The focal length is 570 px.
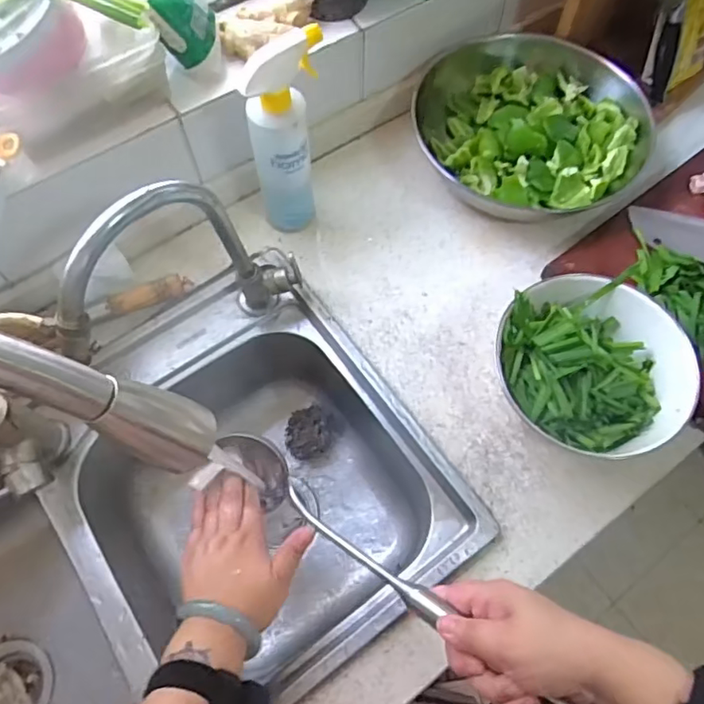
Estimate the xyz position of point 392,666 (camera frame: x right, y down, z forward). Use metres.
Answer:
(0.038, 0.292, 0.534)

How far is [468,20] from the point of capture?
0.798 meters

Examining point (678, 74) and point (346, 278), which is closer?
point (346, 278)

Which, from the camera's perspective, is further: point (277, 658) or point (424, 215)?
point (424, 215)

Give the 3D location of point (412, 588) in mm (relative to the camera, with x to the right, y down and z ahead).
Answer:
(48, 187, 455)

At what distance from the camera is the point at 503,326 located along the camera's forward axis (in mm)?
610

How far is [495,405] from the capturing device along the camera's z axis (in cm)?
64.4

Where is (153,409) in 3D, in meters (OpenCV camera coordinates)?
(-0.127, 0.037, 0.368)

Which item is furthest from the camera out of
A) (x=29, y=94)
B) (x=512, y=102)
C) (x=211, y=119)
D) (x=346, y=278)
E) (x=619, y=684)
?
(x=512, y=102)

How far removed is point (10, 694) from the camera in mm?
720

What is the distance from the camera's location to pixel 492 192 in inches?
29.46

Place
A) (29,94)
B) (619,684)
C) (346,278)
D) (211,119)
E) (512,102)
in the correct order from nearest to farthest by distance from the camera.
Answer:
(619,684)
(29,94)
(211,119)
(346,278)
(512,102)

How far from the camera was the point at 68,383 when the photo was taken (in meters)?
0.323

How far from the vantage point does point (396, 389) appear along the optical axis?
65.2 cm

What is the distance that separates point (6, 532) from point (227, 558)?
0.456 metres

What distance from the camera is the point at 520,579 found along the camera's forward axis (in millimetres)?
565

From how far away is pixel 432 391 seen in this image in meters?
0.649

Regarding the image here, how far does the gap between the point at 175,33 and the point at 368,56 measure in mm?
258

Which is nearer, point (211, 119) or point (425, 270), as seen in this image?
point (211, 119)

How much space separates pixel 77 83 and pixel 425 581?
0.594 m

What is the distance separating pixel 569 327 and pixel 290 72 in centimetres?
38.3

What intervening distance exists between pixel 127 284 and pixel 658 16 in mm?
801

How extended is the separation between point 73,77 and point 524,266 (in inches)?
21.47
